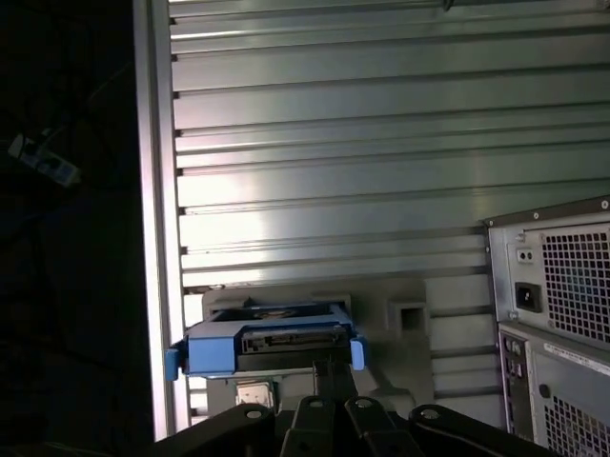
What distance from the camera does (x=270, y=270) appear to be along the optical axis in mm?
375

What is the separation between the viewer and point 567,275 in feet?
0.92

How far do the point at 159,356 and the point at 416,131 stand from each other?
0.34 m

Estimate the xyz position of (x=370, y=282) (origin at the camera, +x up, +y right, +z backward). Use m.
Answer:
(-0.048, 0.064, -0.370)

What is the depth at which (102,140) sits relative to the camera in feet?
4.01

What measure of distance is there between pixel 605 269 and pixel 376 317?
18.7cm

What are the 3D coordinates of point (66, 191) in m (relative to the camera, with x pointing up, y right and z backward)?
(0.135, -0.772, -1.207)

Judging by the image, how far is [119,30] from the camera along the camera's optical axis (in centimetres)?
124.8

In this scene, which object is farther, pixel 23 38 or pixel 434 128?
pixel 23 38

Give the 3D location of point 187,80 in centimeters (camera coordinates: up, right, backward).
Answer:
(15.7, -12.1, -38.4)

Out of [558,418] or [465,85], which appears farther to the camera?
[465,85]

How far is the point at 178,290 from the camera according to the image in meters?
0.37

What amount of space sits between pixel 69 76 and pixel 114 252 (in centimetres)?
60.6

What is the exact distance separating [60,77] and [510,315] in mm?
1457

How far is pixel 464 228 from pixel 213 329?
0.876ft

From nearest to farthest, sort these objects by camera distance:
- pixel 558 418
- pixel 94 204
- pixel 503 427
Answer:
pixel 558 418 < pixel 503 427 < pixel 94 204

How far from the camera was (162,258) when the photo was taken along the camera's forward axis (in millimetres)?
378

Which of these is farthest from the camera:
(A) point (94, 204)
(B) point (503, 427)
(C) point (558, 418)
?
(A) point (94, 204)

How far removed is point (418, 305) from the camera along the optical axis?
1.086ft

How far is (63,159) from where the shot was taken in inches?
47.76

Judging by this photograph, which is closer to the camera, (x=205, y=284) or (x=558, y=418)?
(x=558, y=418)

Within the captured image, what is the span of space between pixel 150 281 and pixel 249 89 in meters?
0.22

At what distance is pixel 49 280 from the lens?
1189 mm
